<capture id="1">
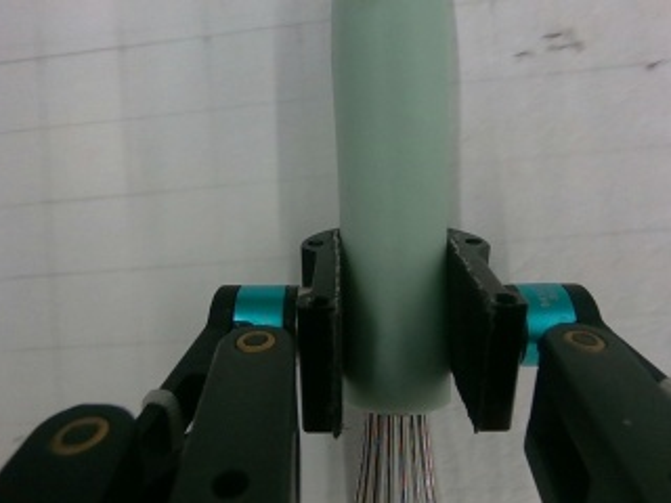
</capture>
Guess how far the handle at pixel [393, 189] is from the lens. 7.8 cm
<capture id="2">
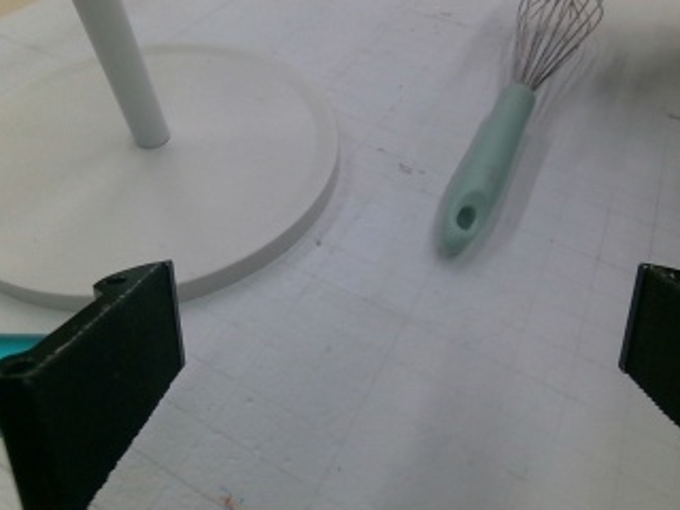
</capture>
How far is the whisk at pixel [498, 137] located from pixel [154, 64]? 22.5 cm
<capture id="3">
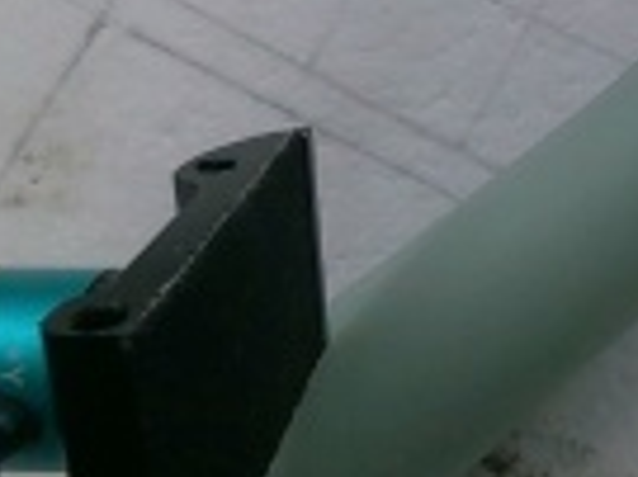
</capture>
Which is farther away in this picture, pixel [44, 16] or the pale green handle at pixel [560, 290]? pixel [44, 16]
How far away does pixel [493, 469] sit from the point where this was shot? 12.4 cm
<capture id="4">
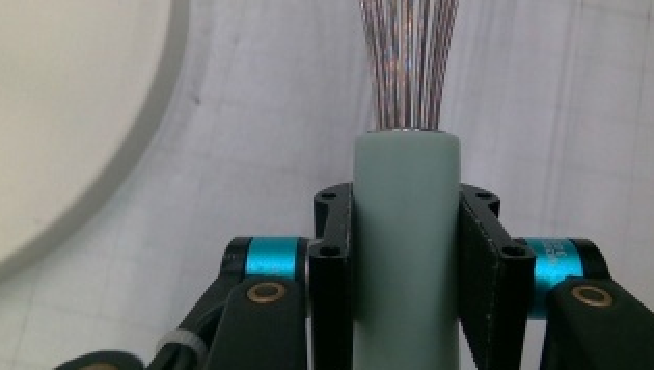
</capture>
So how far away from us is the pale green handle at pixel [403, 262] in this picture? 7.6 cm
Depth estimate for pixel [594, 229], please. 14.2 cm
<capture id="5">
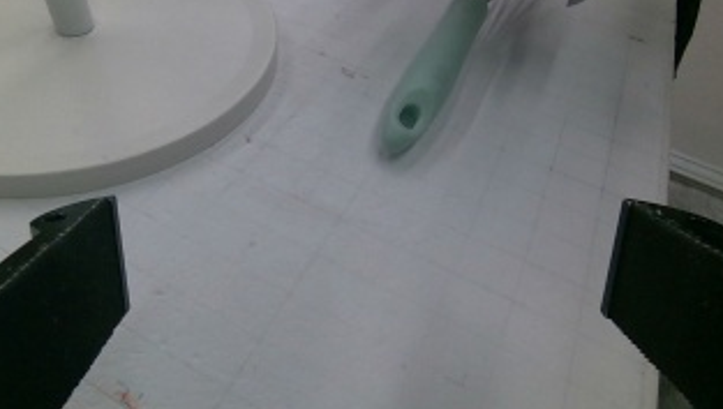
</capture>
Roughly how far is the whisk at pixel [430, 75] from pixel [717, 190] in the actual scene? 112.3 cm
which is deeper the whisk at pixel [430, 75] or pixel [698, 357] the whisk at pixel [430, 75]
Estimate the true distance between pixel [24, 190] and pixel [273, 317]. 11.0 cm
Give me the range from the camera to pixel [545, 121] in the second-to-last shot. 15.0 cm
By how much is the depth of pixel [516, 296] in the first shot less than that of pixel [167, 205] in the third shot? 7.6 cm
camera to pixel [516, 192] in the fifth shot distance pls 22.9 cm
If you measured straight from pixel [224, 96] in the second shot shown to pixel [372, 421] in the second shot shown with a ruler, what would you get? 21.3 cm
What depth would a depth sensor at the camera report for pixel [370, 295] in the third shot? 10.5 cm
